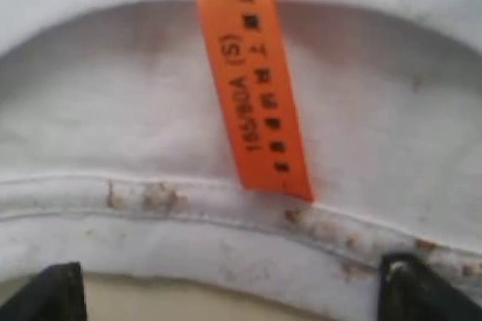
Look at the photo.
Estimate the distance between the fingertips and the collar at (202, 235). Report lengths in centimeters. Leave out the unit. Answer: 1.6
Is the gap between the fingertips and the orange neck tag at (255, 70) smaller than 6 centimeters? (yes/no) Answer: yes
